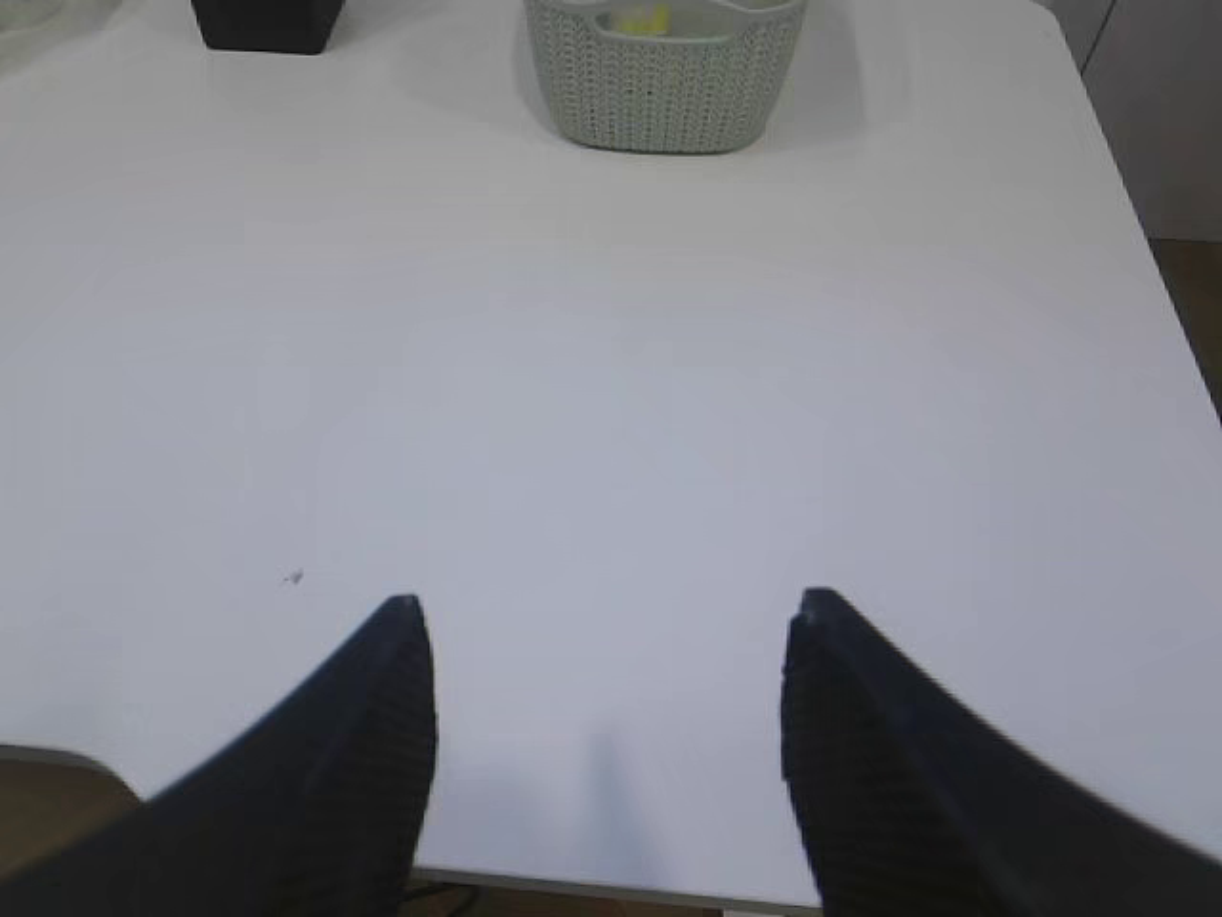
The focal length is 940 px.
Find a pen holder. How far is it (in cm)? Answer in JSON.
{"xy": [302, 37], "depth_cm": 58.2}
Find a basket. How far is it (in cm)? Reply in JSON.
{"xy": [638, 94], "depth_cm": 49.8}
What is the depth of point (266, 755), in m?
0.080
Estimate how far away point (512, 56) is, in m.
0.594
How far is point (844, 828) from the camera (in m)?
0.096
